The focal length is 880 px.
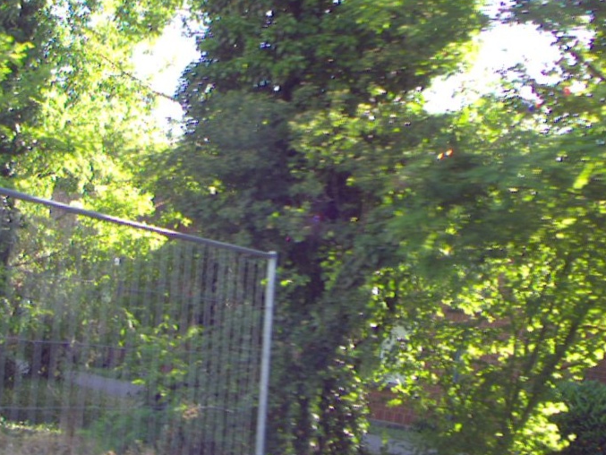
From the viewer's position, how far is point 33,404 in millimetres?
12172

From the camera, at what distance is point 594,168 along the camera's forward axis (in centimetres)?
637

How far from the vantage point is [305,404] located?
24.5 ft

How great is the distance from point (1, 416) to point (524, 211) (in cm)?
656

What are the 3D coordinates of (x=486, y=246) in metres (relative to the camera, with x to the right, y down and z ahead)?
(1.22, 0.14, 6.29)

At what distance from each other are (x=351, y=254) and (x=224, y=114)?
1603mm

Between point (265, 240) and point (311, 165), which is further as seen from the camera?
point (265, 240)

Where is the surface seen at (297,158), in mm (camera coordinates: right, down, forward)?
(-70, -584, 8108)

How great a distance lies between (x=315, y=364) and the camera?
23.8 ft

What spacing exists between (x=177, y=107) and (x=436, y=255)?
284 cm

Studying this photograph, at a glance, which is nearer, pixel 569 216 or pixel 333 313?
pixel 569 216

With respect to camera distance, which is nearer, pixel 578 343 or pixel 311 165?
pixel 311 165

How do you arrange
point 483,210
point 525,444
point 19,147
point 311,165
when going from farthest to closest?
point 525,444
point 19,147
point 311,165
point 483,210

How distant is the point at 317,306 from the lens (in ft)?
24.4

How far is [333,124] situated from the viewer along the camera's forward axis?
724 centimetres

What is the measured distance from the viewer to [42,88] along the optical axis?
8018 millimetres

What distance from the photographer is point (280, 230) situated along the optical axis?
7.12m

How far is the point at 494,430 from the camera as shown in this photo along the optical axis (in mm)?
10981

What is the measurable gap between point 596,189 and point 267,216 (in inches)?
98.7

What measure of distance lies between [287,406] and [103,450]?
1.98 m

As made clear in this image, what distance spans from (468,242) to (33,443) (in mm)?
4660

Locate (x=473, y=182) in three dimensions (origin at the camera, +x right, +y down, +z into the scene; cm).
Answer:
(105, -27, 588)

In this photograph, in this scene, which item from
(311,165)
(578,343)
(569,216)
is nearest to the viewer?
(569,216)
